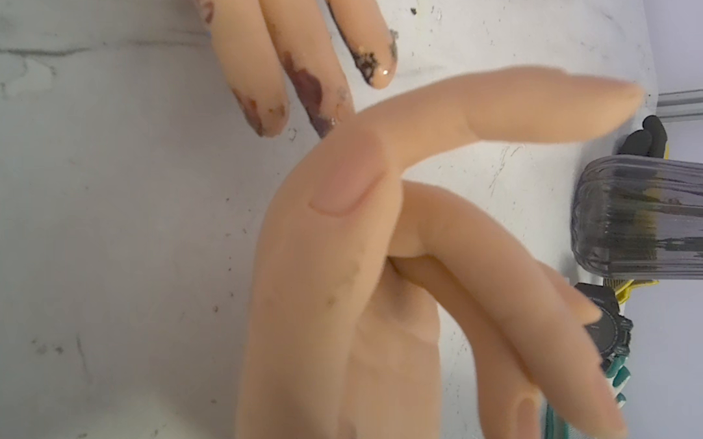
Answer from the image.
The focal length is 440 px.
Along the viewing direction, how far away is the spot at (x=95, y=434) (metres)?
0.102
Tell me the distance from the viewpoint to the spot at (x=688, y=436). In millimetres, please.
615
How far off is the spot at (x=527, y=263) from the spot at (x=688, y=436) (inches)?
28.0
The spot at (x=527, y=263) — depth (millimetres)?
88
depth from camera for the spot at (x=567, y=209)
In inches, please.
15.8
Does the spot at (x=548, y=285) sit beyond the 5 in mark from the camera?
Nope
